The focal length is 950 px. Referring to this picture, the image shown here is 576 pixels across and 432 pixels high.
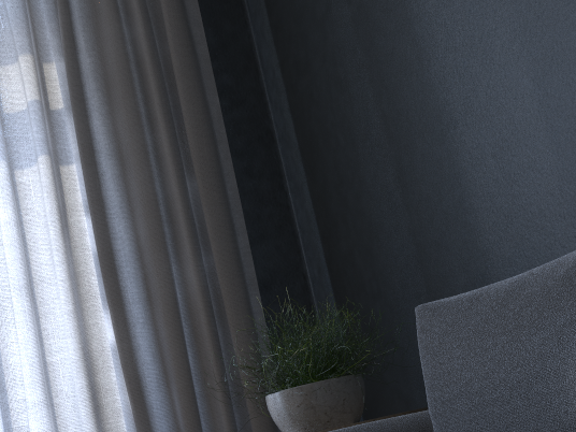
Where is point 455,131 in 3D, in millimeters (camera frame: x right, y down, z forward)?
(391, -197, 2227)

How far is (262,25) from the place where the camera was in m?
3.43

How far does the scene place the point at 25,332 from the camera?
2853 mm

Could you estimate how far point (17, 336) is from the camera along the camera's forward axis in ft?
9.31

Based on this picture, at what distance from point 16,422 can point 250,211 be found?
3.54 feet

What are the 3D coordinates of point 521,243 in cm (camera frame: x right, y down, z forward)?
(50, 6, 202)

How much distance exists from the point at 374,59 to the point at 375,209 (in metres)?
0.43

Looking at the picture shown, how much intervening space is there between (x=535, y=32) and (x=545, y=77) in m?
0.09

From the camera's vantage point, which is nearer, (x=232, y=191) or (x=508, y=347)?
(x=508, y=347)

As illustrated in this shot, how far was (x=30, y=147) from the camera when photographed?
2.98m

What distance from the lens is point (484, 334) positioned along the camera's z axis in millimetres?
1494

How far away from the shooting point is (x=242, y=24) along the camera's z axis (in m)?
3.55

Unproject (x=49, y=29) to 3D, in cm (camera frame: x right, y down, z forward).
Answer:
(-78, -61, 315)

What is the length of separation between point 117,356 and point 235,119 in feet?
3.25

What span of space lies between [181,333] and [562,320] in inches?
71.4

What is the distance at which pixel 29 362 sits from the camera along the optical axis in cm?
283

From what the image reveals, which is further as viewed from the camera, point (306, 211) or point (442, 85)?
point (306, 211)

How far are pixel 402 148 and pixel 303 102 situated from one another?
2.36 ft

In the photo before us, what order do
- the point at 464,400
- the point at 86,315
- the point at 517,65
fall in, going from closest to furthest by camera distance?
the point at 464,400, the point at 517,65, the point at 86,315

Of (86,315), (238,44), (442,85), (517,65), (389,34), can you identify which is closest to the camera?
(517,65)

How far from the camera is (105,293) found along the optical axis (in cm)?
291

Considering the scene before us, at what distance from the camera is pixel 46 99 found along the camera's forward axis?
3.03m

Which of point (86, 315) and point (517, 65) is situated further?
point (86, 315)
